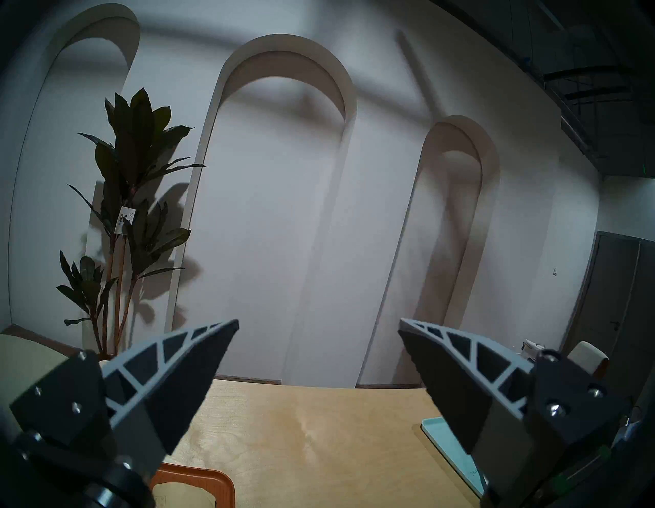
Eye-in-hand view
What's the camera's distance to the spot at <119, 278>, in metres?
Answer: Approximately 1.045 metres.
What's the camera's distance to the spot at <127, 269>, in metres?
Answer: Approximately 1.145 metres.
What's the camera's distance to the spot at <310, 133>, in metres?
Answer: Approximately 1.546 metres.
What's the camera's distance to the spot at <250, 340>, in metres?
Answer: Approximately 1.653 metres.
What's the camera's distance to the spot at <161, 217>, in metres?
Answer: Approximately 1.123 metres.
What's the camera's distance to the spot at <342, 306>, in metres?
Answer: Approximately 1.609 metres.
